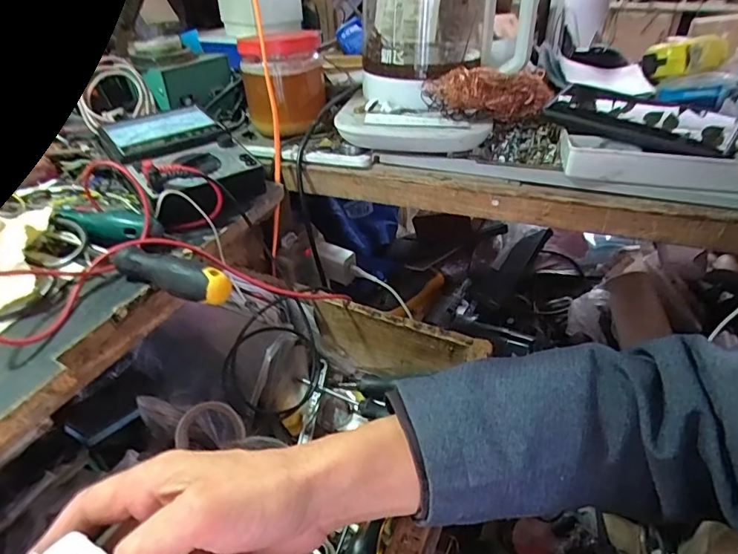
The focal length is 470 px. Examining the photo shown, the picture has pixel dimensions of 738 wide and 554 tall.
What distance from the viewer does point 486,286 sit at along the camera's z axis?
830 mm

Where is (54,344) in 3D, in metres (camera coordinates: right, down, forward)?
(-0.209, 0.045, 0.314)

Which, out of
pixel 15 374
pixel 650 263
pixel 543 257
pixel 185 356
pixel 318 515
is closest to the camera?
pixel 318 515

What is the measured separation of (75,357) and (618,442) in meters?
0.357

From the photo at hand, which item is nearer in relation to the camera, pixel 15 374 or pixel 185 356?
pixel 15 374

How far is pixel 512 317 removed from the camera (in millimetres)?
796

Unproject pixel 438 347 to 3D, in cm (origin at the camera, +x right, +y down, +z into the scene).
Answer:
(6.4, 6.5, 43.8)

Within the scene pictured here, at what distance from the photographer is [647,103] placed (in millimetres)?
508

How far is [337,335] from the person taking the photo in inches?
19.24

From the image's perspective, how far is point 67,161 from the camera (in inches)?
19.73

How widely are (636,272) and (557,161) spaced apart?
1.148 feet

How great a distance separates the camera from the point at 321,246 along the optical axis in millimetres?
602

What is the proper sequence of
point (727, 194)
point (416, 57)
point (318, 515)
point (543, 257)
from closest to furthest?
point (318, 515) → point (727, 194) → point (416, 57) → point (543, 257)

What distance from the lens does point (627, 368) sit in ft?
1.010

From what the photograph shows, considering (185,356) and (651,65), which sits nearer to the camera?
(185,356)

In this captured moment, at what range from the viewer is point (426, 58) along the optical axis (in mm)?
517

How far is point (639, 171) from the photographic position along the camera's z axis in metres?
0.410

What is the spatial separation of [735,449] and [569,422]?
8.3 centimetres

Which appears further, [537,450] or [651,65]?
[651,65]

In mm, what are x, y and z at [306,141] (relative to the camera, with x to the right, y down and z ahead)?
(-69, -149, 521)

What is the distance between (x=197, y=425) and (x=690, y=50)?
63.5 centimetres

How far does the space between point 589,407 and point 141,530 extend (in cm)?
25.6

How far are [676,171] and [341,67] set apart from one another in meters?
0.438
